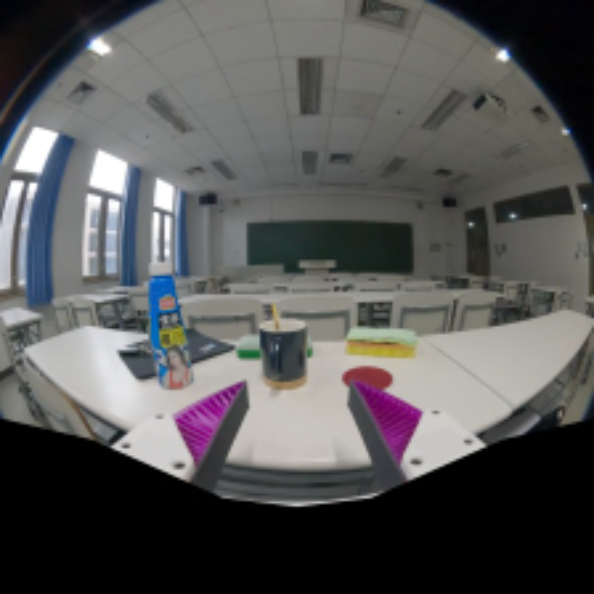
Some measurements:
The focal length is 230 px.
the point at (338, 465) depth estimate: 18.6 cm
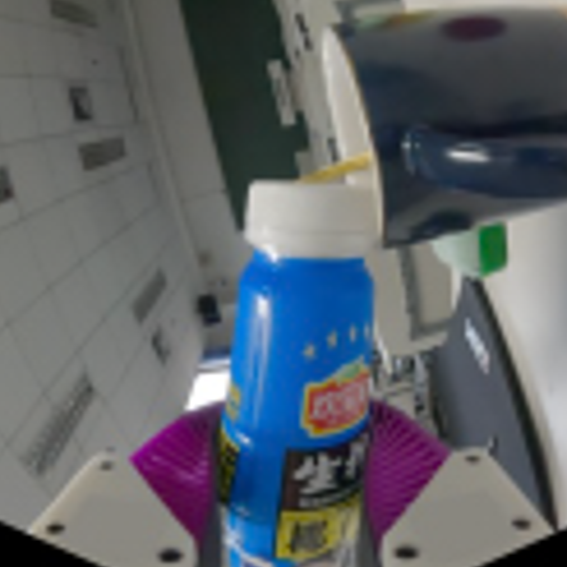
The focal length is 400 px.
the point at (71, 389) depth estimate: 289.3 cm
